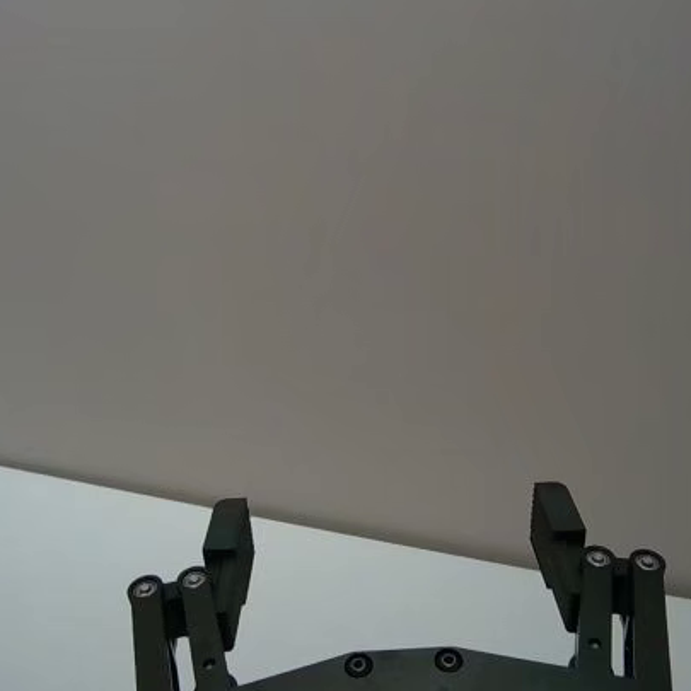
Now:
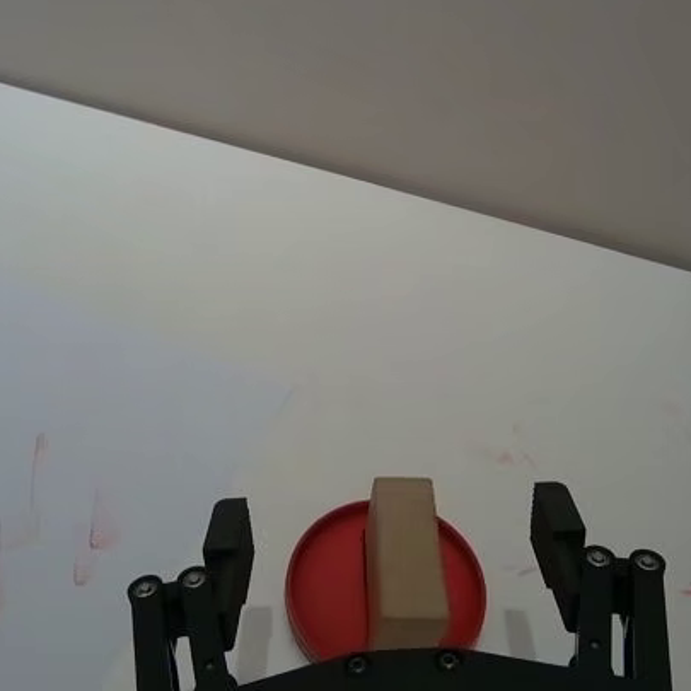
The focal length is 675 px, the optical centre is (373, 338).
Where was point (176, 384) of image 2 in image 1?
out of view
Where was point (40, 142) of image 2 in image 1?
[93, 545]
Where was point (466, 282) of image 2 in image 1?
[514, 654]
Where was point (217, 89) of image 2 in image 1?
[253, 472]
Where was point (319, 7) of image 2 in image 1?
[344, 410]
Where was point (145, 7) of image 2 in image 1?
[187, 413]
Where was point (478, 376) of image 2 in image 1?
out of view
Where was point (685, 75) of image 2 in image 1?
[671, 448]
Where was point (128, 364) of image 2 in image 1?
out of view
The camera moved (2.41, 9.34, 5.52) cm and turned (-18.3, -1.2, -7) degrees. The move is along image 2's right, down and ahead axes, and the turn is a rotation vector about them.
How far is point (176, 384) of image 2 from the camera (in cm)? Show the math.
Match in image 1: out of view, so can't triangulate
Estimated depth ≈ 29.8 cm
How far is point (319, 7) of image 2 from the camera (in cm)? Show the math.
Match in image 1: (344, 410)
Lens distortion: small
With the camera's turn undone = (344, 410) rotated by (18.3, 1.2, 7) degrees = (363, 189)
Disparity in y = 189 - 7 = 182 px
Pixels from centre = 189 - 338 = -149 px
Depth = (focal length × move down - pixels from centre × move ahead) / disparity = (675 × 9.34 - (-149) × 5.52) / 182 = (6304.5 - (-822.48)) / 182 = 7126.98 / 182 = 39.2 cm
